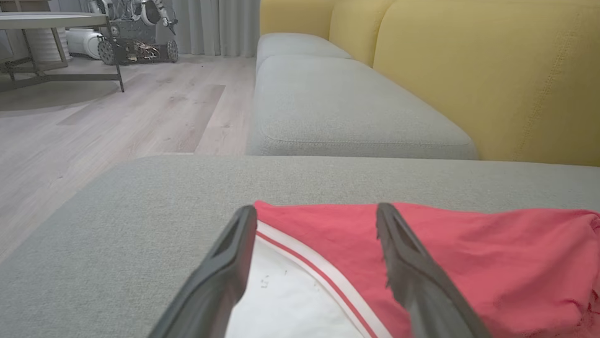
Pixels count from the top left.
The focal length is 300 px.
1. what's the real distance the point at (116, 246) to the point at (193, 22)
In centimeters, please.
371.6 cm
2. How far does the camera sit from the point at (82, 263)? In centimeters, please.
28.7 cm
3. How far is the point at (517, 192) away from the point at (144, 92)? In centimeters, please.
225.9 cm
